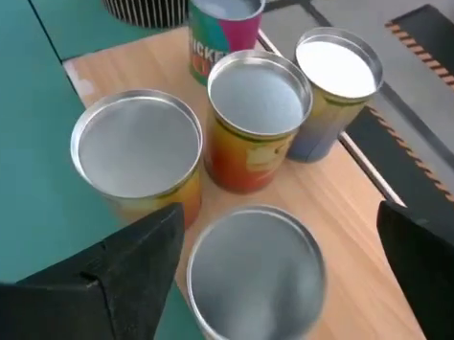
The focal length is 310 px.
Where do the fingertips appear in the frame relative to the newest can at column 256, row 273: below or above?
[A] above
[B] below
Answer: A
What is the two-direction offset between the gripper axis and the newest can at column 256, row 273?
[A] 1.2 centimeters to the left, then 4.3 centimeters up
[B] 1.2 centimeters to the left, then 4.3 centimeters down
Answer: B
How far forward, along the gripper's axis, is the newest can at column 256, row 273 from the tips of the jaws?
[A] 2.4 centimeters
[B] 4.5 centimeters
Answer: A
